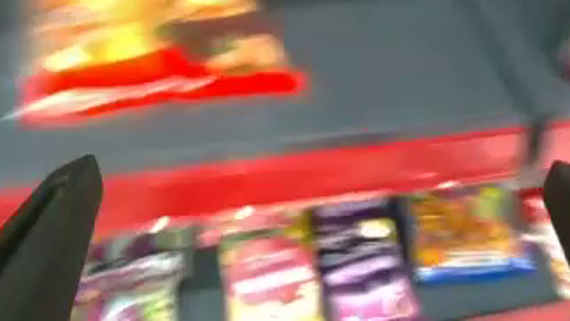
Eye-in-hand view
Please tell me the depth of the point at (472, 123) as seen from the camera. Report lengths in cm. I'd estimate 39.2 centimeters.
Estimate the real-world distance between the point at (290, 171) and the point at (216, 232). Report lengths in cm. 42.3 centimeters or so.
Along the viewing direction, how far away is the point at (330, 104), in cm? That's 39.5 centimeters.
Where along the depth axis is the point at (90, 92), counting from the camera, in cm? That's 37.3 centimeters.
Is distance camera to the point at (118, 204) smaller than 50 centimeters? Yes.
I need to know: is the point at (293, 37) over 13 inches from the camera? Yes.
